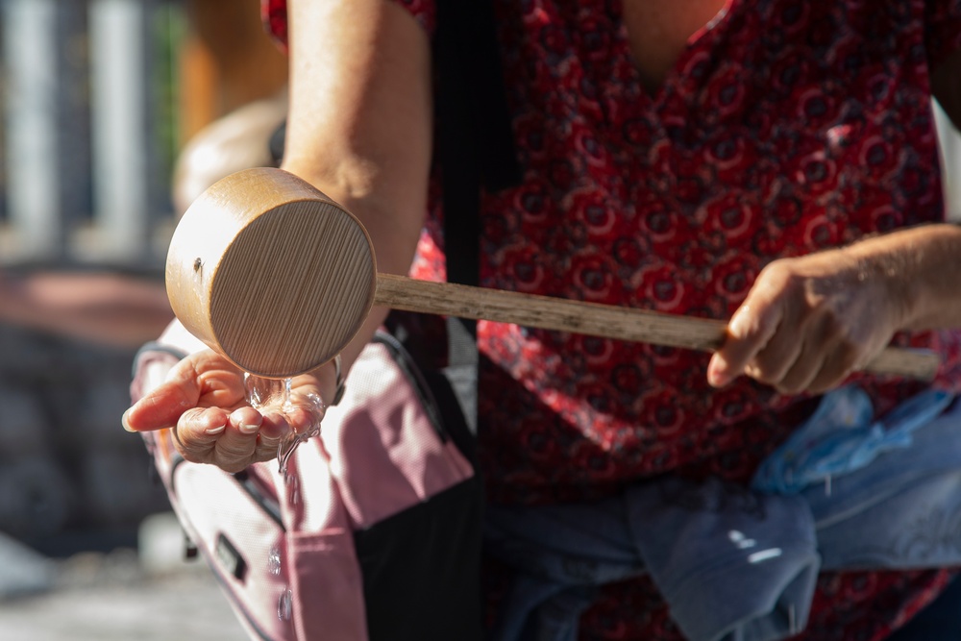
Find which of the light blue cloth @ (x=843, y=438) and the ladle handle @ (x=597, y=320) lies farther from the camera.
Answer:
The light blue cloth.
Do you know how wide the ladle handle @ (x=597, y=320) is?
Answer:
Approximately 0.016 metres.
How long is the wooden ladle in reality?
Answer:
Approximately 0.346 metres.
